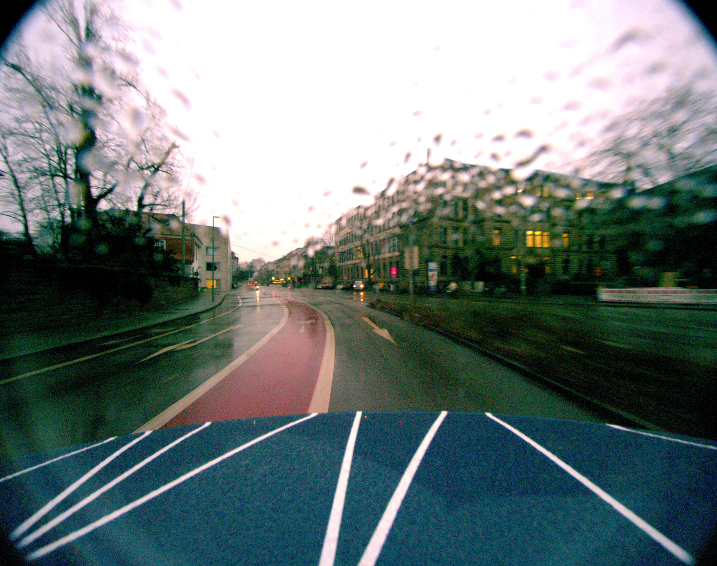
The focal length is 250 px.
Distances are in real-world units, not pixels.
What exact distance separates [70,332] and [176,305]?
36.7ft

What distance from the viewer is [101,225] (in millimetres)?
20150

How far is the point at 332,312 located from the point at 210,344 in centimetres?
742

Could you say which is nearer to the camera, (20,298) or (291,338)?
(291,338)

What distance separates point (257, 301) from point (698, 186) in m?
42.8

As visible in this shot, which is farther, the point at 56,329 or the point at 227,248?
the point at 227,248

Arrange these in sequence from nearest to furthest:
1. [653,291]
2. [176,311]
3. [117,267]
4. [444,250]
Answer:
[117,267] → [176,311] → [653,291] → [444,250]

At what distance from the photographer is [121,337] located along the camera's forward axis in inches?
358

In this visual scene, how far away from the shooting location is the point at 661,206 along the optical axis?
2636cm

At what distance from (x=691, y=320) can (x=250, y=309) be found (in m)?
30.2

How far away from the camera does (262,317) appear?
44.3 ft

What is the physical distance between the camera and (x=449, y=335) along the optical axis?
698 centimetres

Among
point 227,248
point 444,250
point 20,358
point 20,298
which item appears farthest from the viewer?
point 227,248

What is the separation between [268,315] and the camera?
47.6 ft

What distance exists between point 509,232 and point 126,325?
153 ft

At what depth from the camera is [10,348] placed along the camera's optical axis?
23.7 ft

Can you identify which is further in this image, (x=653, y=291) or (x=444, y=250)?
(x=444, y=250)

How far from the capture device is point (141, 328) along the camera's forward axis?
10.6 metres

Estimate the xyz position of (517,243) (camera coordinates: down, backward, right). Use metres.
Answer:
(-7.05, -42.37, 26.57)

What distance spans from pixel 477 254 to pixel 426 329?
124 feet

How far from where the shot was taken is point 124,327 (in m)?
10.5

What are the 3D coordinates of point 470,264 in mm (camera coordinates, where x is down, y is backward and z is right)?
(-3472, -41117, 18062)

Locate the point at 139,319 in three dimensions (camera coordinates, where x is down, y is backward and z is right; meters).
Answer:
(1.72, -12.67, -11.07)
